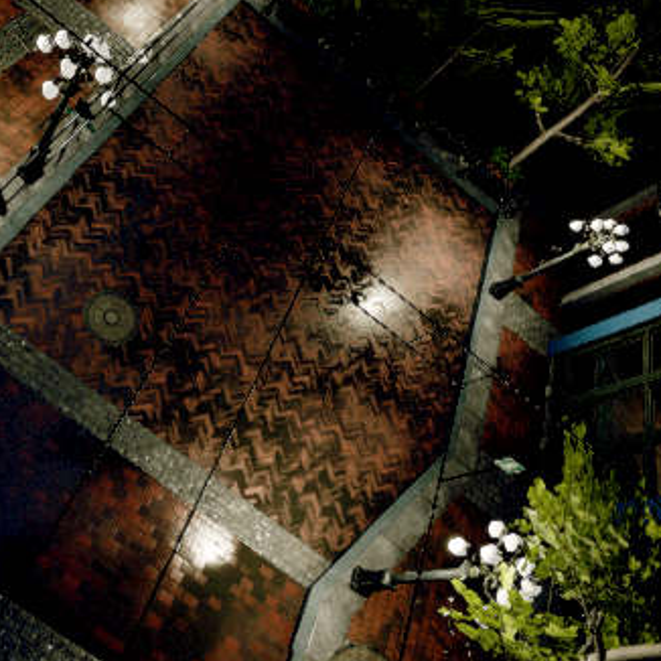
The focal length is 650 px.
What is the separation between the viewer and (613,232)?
51.7 feet

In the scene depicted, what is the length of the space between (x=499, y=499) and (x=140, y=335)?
28.2 ft

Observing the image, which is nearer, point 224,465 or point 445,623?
point 224,465

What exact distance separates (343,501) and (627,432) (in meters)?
6.51

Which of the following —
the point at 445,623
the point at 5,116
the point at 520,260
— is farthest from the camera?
the point at 520,260

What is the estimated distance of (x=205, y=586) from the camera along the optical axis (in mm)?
10852

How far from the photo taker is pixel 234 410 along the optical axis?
12245 mm

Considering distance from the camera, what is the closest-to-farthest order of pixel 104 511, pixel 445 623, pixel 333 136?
pixel 104 511, pixel 445 623, pixel 333 136

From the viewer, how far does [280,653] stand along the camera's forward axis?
11299mm

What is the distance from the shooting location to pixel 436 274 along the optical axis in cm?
1727

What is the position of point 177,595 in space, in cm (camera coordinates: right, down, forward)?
(-244, 402, 1053)

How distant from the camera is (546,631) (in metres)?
8.18

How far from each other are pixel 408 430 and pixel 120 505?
6.57 m

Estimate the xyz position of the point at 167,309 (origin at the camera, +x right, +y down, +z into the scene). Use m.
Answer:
(-3.12, -0.42, 12.07)

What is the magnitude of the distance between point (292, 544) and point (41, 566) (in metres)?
4.36

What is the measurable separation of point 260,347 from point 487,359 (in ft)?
21.0

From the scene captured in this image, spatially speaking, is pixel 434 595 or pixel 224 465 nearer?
pixel 224 465

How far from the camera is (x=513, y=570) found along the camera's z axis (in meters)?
9.34

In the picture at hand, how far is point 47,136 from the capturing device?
10.0m

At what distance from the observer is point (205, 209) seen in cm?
1345

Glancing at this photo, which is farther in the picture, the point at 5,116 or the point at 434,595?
the point at 434,595

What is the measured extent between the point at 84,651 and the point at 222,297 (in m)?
6.34

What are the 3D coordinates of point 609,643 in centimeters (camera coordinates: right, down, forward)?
(349, 395, 998)
